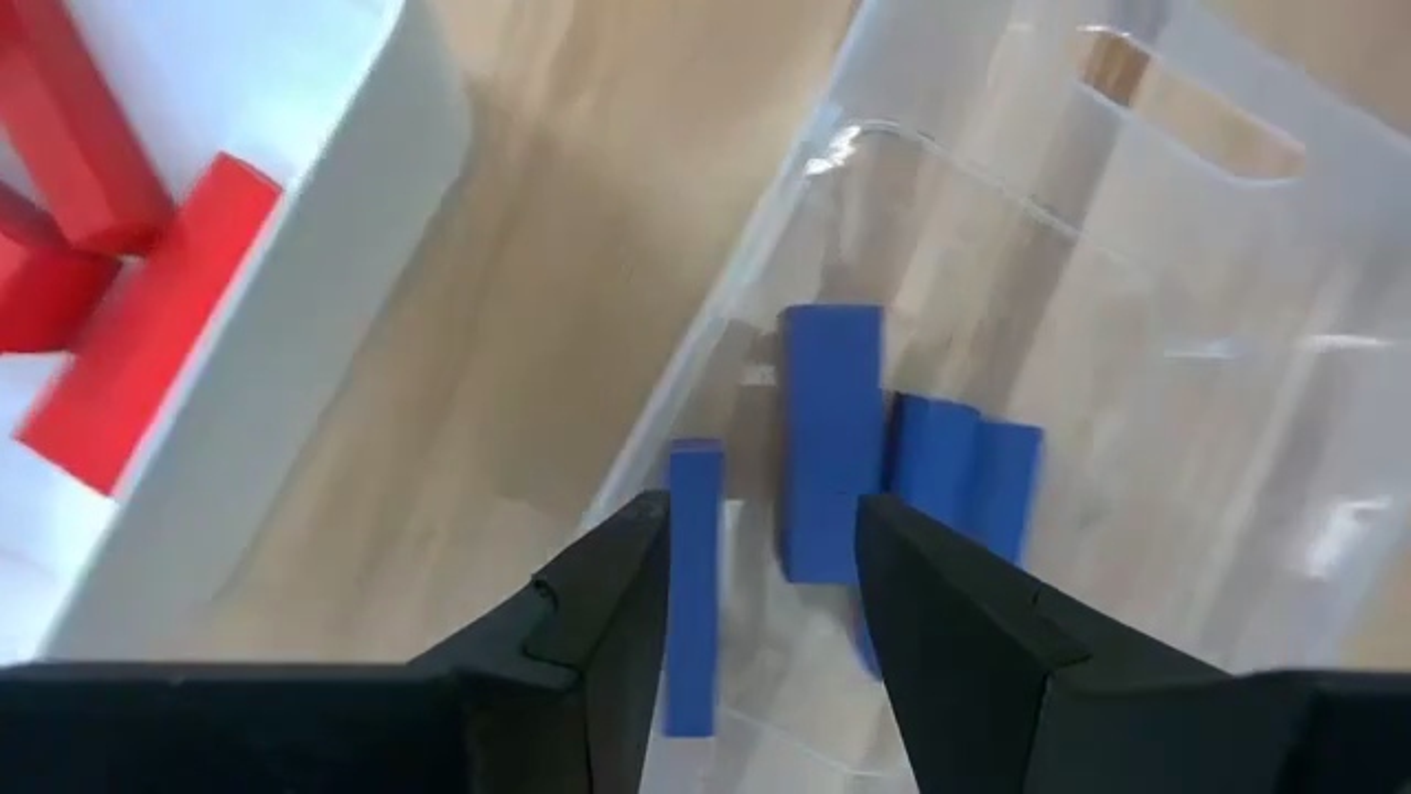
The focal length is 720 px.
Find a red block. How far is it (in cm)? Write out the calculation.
Position in the image: (91, 420)
Edge pixels: (62, 466), (244, 163)
Size in pixels = sqrt((244 - 62)^2 + (466 - 163)^2) = 353 px
True size ≈ 9.0 cm
Distance = focal length * true size / size in pixels = 720 * 9.0 / 353 = 18.4 cm
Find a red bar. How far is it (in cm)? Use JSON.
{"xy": [56, 279], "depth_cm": 17.6}
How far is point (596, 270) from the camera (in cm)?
20.4
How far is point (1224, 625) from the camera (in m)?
0.224
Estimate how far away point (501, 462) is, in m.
0.206
